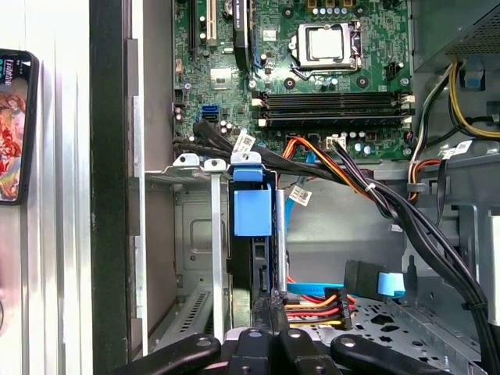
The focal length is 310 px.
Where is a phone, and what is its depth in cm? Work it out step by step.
Position in the image: (19, 66)
Edges: (19, 51), (19, 204)
Size in pixels = 204 − 51 = 153 px
Physical size ≈ 16.4 cm
Depth = focal length × physical size / size in pixels = 310 × 16.4 / 153 = 33.2 cm
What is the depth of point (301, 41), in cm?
31.5
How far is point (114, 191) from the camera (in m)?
0.16
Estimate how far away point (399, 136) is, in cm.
31.6
